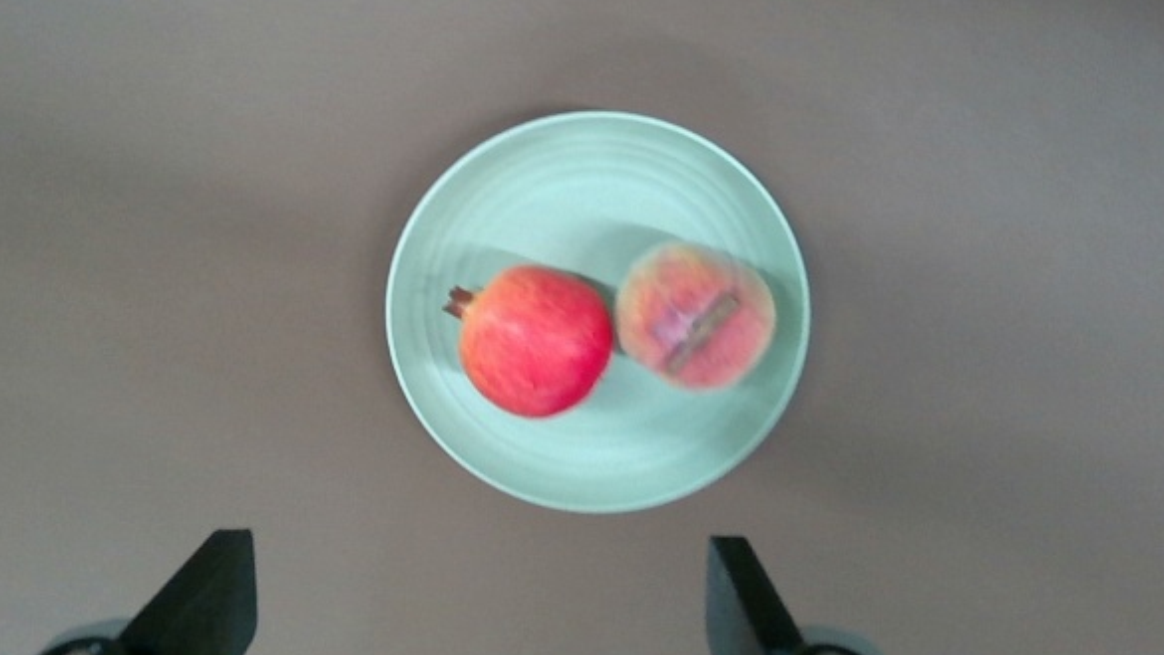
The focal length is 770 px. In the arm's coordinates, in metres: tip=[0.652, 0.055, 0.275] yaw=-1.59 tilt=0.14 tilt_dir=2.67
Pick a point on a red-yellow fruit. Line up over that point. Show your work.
Red-yellow fruit: at (536, 343)
Spot straight below the gripper: (539, 288)
Gap right in the image ~ -0.001 m
Gap up in the image ~ -0.023 m
Image right, in the arm's axes = (cos(yaw), sin(yaw)) = (cos(-1.59), sin(-1.59)) = (-0.019, -1.000)
Image up, in the arm's axes = (-sin(yaw), cos(yaw)) = (1.000, -0.019)
Move = gap right * image right + gap up * image up = -0.001 * (-0.019, -1.000) + (-0.023) * (1.000, -0.019) = (-0.023, 0.001) m
New position = tip + move = (0.652, 0.055) + (-0.023, 0.001) = (0.629, 0.056) m
Length of the move = sqrt((-0.023)**2 + 0.001**2) = 0.023 m
Lined up already (within 0.02 m)? 0.023 >= 0.02, so no
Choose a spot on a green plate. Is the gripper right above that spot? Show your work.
Green plate: at (570, 190)
Spot straight below the gripper: (539, 288)
Gap right in the image ~ 0.014 m
Gap up in the image ~ 0.040 m
Image right, in the arm's axes = (cos(yaw), sin(yaw)) = (cos(-1.59), sin(-1.59)) = (-0.019, -1.000)
Image up, in the arm's axes = (-sin(yaw), cos(yaw)) = (1.000, -0.019)
Move = gap right * image right + gap up * image up = 0.014 * (-0.019, -1.000) + 0.040 * (1.000, -0.019) = (0.040, -0.015) m
New position = tip + move = (0.652, 0.055) + (0.040, -0.015) = (0.692, 0.040) m
Length of the move = sqrt(0.040**2 + (-0.015)**2) = 0.043 m
Lined up (within 0.02 m)? 0.043 >= 0.02, so no
